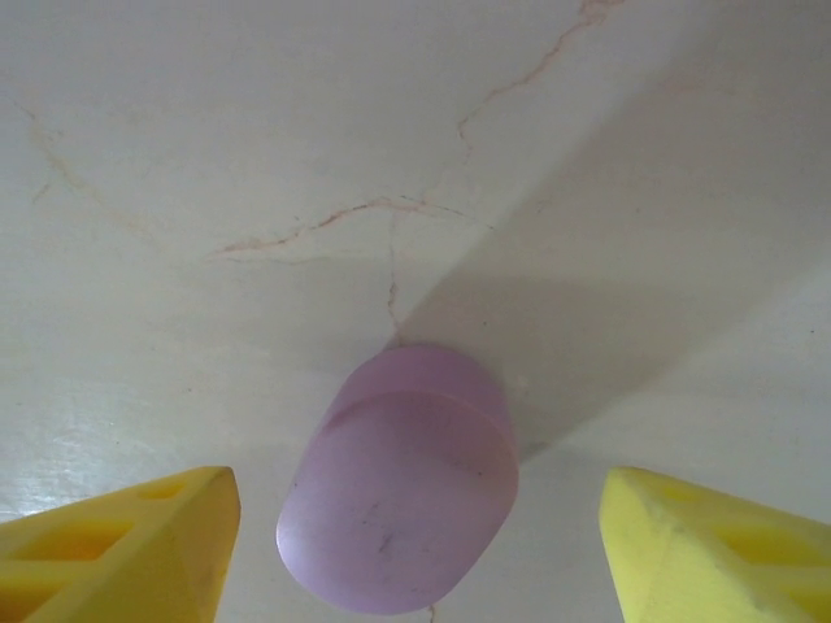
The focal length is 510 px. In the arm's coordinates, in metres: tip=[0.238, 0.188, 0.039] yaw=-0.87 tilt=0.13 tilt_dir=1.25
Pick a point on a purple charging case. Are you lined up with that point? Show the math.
Purple charging case: at (403, 500)
Where the gripper would land: (420, 493)
Error right in the picture ≈ -0.002 m
Error up in the picture ≈ 0.013 m
Picture right, in the arm's axes = (cos(yaw), sin(yaw)) = (cos(-0.87), sin(-0.87)) = (0.645, -0.764)
Picture up, in the arm's axes = (-sin(yaw), cos(yaw)) = (0.764, 0.645)
Move = error right × picture right + error up × picture up = -0.002 × (0.645, -0.764) + 0.013 × (0.764, 0.645) = (0.009, 0.010) m
Goal = tip + move = (0.238, 0.188) + (0.009, 0.010) = (0.247, 0.198) m
Distance to move = √(0.009² + 0.010²) = 0.013 m
Lined up (within 0.02 m)? 0.013 < 0.02, so yes
